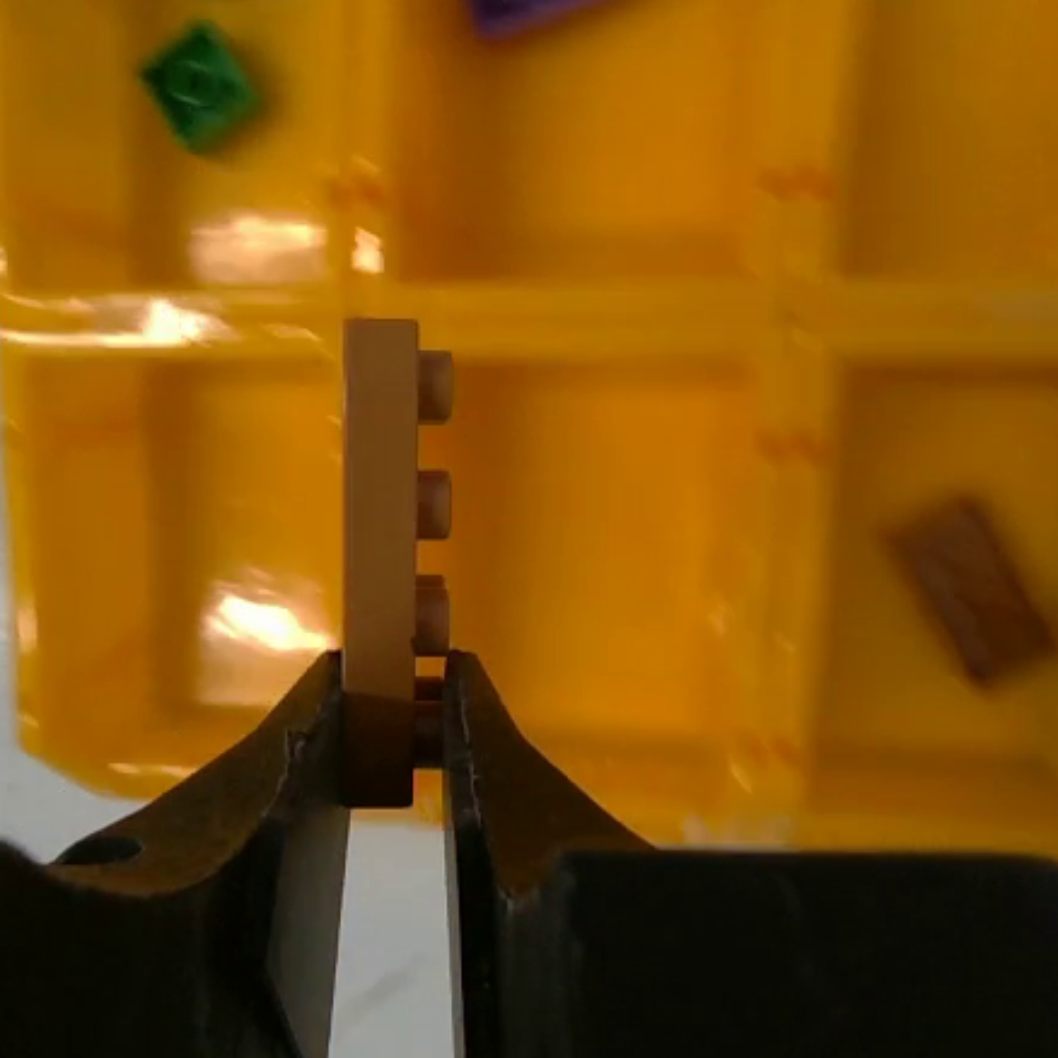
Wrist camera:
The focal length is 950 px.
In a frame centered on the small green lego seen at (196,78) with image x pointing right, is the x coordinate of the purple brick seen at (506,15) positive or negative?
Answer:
positive
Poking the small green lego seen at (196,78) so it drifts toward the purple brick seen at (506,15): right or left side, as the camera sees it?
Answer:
left
